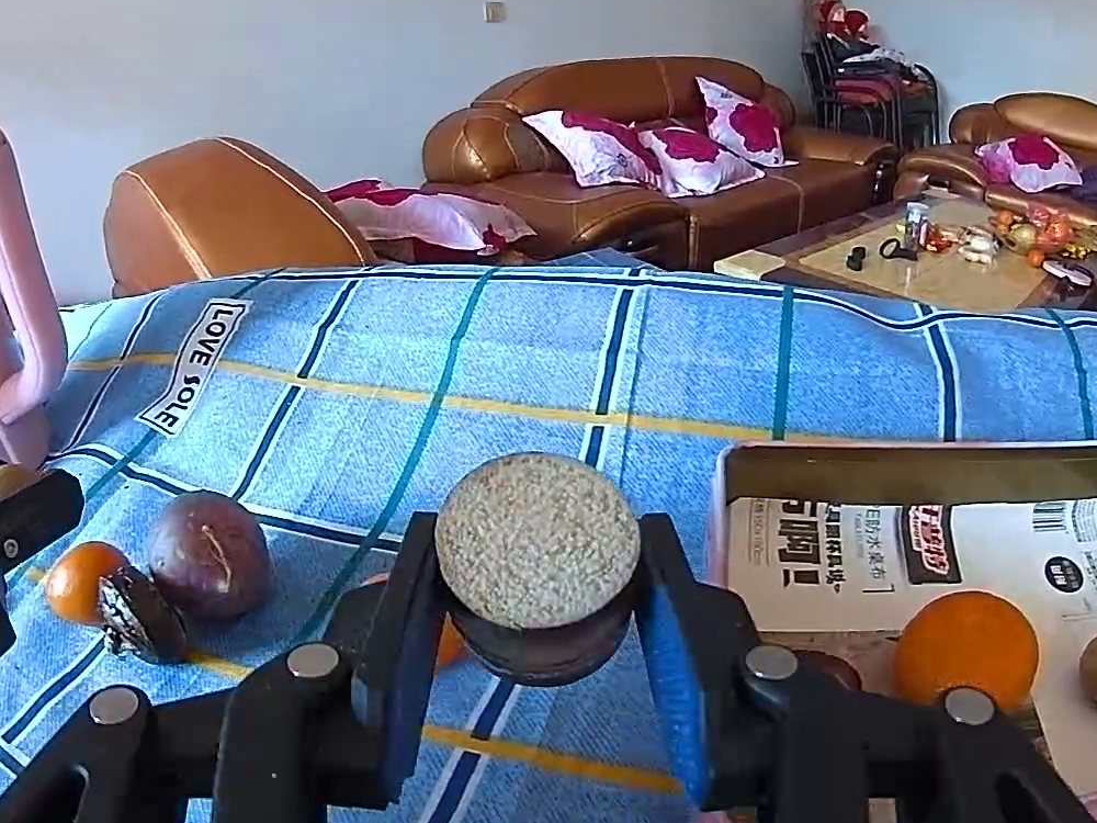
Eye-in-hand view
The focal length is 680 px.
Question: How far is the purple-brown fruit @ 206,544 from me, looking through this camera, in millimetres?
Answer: 206 mm.

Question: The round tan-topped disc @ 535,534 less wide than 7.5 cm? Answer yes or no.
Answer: Yes.

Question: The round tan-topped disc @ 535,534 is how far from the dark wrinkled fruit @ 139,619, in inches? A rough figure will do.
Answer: 7 in.

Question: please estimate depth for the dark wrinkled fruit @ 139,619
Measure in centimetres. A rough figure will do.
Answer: 19 cm.

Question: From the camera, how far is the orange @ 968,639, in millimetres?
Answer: 149 mm.

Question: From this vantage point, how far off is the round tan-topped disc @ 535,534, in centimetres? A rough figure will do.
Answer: 10 cm.

